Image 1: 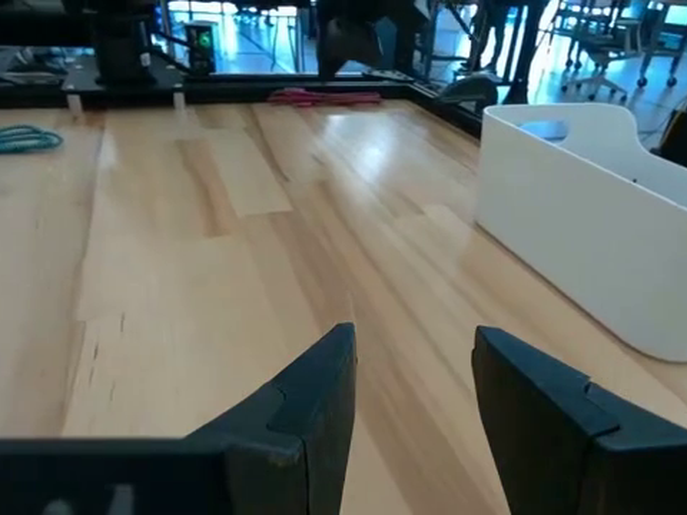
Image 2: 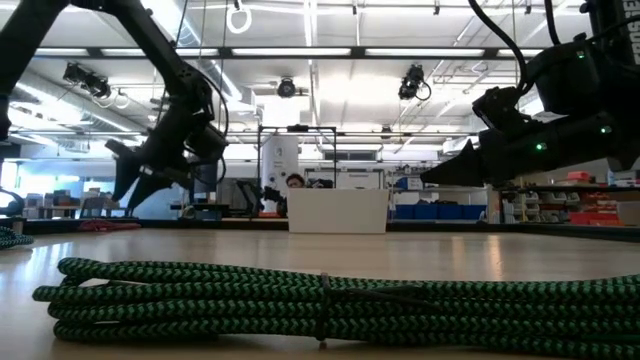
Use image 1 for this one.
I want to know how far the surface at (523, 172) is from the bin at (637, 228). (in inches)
3.4 inches.

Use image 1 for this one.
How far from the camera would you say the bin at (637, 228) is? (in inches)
8.5 inches.

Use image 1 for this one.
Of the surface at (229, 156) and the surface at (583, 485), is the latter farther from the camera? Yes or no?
No.

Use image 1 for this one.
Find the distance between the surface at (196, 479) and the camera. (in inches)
1.4 inches.

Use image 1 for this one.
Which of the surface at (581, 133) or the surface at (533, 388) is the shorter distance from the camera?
The surface at (533, 388).

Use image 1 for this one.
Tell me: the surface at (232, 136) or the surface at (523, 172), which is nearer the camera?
The surface at (523, 172).

